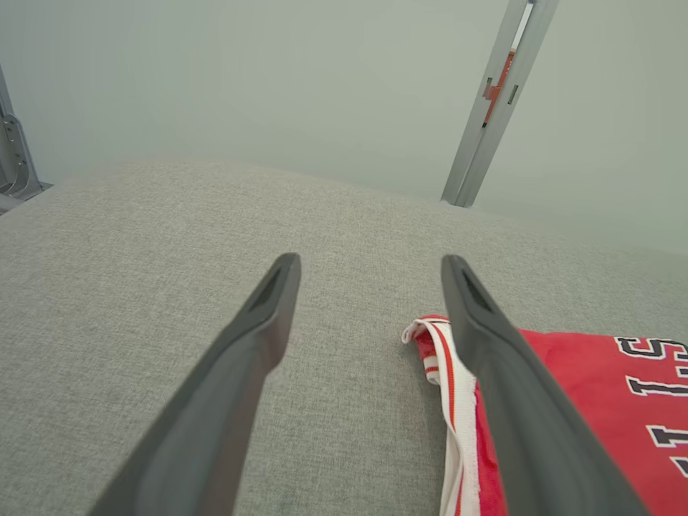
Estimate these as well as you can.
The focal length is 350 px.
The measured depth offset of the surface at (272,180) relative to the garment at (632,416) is 236mm.
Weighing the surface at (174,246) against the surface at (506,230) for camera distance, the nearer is the surface at (174,246).
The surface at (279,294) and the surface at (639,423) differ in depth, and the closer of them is the surface at (279,294).
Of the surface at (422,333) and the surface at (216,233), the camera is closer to the surface at (422,333).
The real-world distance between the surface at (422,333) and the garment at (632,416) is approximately 128mm.
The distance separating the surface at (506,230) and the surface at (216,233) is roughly 327mm.
